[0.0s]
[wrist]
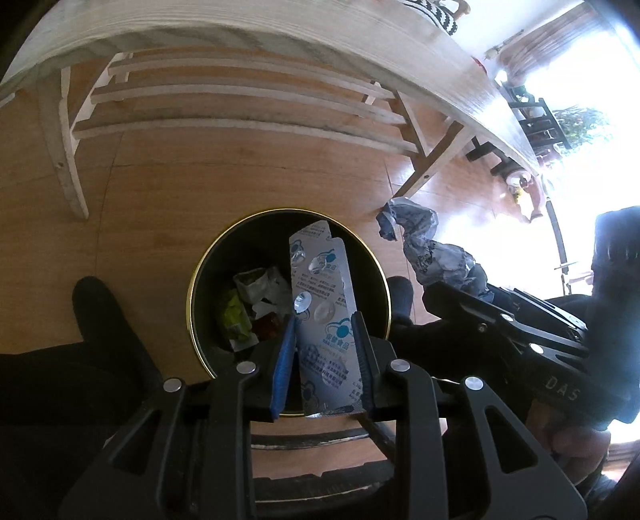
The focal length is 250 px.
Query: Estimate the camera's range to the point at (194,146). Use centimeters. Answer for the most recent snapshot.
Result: 49.6 cm
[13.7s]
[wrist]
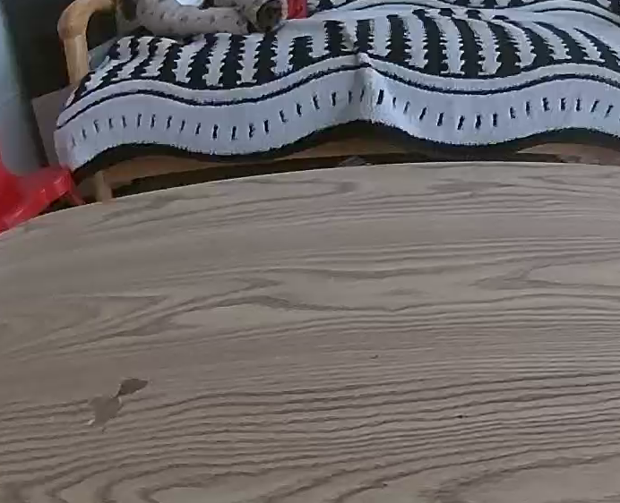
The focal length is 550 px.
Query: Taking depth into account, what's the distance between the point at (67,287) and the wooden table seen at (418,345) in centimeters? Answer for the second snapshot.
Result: 29.1 cm
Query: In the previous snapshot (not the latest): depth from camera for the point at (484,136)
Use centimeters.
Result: 22.1 cm
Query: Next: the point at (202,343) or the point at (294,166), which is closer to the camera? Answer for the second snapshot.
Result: The point at (202,343)
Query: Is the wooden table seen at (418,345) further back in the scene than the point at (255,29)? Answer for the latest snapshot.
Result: No
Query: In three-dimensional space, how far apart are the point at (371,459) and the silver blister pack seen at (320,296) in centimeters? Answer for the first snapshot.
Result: 65.4 cm
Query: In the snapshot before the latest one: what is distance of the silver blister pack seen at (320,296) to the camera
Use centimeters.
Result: 12.4 cm
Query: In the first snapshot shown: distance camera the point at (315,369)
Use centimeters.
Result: 10.4 cm
